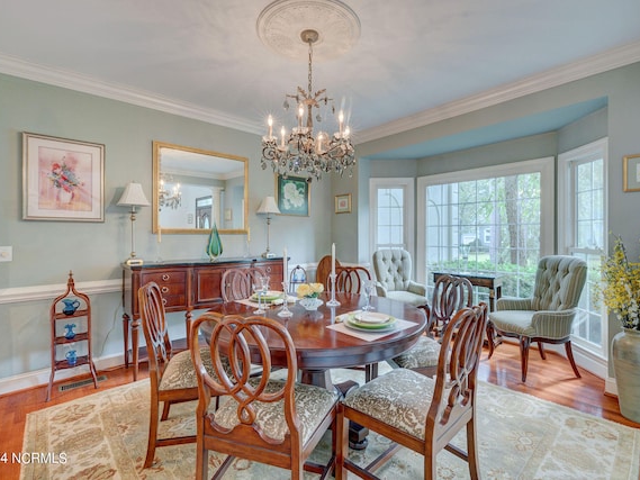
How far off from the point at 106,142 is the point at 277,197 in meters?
1.94

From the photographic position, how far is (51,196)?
285 cm

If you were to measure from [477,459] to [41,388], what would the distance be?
329 cm

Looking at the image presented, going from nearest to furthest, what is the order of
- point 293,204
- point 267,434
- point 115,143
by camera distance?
point 267,434, point 115,143, point 293,204

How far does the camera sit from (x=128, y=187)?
3.06 metres

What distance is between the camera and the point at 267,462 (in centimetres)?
133

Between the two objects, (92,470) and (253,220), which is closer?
(92,470)

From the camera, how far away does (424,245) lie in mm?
4667

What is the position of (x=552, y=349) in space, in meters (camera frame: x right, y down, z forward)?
(2.49, 1.17, 3.50)

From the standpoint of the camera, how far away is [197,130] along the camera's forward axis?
3.68m

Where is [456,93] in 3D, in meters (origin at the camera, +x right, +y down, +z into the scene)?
(1.34, -1.43, 3.23)

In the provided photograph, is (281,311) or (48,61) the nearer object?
(281,311)

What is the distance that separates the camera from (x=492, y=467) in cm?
178

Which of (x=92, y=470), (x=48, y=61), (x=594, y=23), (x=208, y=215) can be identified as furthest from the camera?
(x=208, y=215)

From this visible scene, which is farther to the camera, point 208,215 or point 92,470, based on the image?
point 208,215

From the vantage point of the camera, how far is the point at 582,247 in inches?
129

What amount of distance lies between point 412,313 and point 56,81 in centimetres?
342

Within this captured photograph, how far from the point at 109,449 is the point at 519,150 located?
456 centimetres

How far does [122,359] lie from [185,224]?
1433 millimetres

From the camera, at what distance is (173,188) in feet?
11.5

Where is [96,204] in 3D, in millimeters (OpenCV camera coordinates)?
(-2023, -326, 3044)

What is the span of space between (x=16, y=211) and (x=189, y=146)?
62.1 inches

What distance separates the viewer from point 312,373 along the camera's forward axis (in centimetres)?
205
